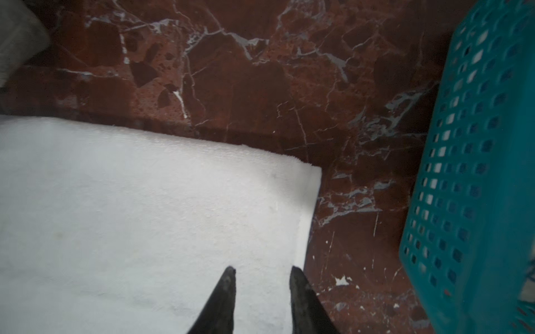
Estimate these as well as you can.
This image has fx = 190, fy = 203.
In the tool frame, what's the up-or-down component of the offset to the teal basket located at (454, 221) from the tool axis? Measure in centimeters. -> up by 1.5 cm
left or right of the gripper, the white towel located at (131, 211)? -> left
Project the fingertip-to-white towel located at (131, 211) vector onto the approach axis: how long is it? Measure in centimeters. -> 9.6 cm
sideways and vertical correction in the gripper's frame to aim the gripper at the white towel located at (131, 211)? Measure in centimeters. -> left by 13.3 cm and down by 3.8 cm
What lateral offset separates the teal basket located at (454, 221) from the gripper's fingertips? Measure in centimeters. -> right by 11.0 cm
